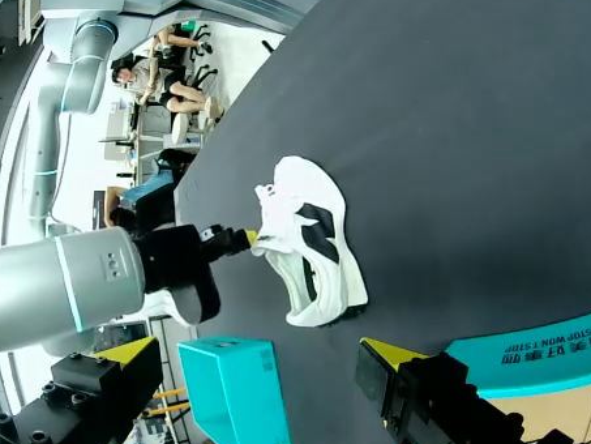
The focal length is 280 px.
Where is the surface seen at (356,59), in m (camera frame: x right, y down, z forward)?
(0.112, -0.275, 0.403)

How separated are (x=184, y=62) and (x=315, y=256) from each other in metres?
4.717

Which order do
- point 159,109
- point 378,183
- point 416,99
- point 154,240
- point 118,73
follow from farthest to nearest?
point 159,109 → point 118,73 → point 378,183 → point 416,99 → point 154,240

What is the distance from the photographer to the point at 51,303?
0.503ft

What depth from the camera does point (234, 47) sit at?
8.036 ft

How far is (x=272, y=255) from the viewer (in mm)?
431

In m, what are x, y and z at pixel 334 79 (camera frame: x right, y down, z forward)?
(0.076, -0.255, 0.444)

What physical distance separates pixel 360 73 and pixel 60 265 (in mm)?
476

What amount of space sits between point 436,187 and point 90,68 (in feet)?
2.432

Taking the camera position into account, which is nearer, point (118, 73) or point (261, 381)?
point (261, 381)

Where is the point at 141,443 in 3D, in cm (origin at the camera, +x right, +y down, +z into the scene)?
(-171.2, 259.4, 205.6)

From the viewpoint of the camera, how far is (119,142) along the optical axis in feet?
9.395

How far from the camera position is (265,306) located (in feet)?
2.027

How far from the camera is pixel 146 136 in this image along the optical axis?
287.8 centimetres

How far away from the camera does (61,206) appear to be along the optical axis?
7.931ft

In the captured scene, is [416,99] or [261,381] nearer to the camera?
[416,99]

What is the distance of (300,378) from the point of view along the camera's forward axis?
1.683 ft

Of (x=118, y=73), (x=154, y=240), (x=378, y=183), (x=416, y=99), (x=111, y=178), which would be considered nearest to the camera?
(x=154, y=240)

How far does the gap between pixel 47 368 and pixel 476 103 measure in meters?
3.713

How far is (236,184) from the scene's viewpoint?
28.48 inches

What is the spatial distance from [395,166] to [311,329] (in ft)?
1.082

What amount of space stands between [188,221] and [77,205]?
8.651 feet

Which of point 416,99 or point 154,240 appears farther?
point 416,99
